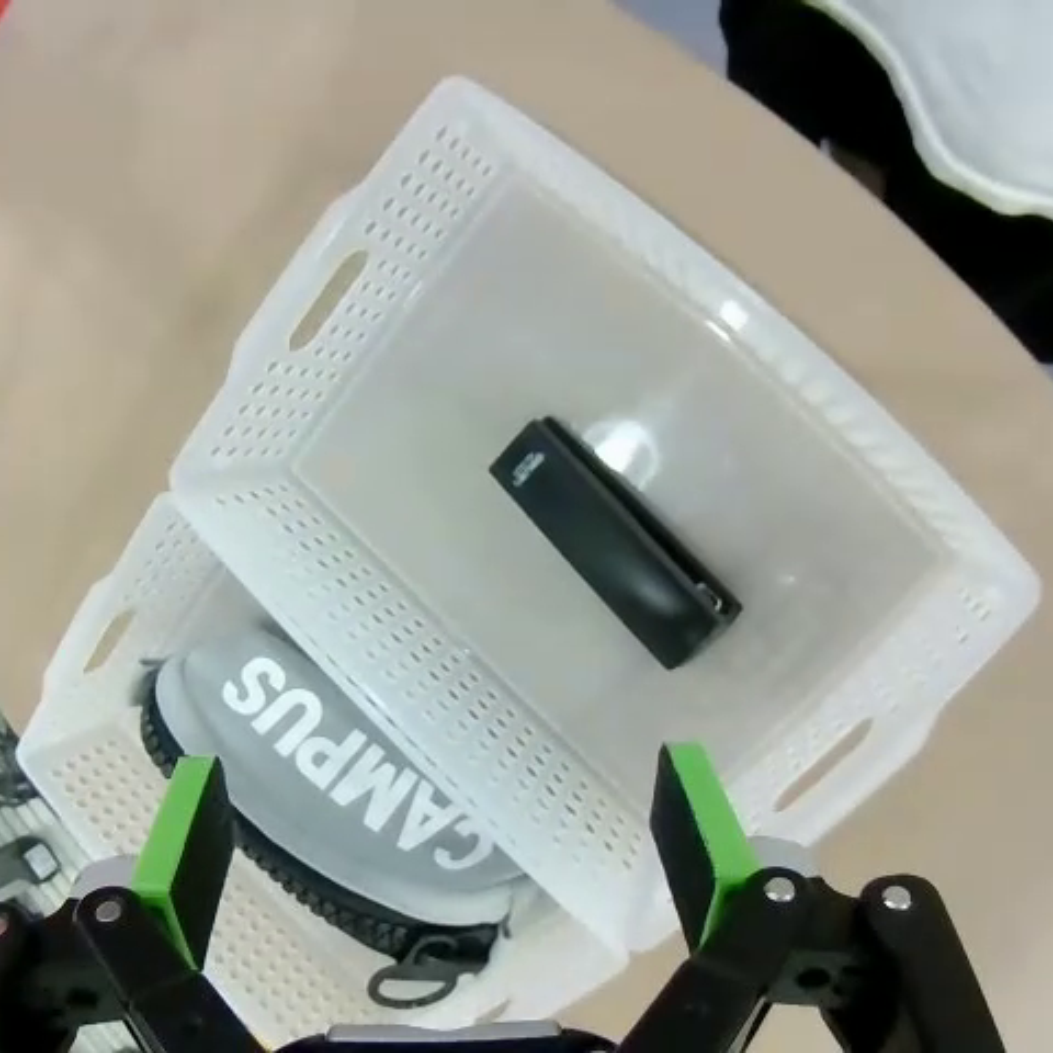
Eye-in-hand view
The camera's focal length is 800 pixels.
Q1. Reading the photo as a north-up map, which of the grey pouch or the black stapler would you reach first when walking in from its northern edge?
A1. the black stapler

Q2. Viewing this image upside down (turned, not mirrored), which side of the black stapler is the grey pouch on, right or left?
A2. right

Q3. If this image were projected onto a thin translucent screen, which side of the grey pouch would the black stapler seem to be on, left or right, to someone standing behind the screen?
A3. left

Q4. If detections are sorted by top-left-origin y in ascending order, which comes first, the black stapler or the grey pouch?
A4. the black stapler

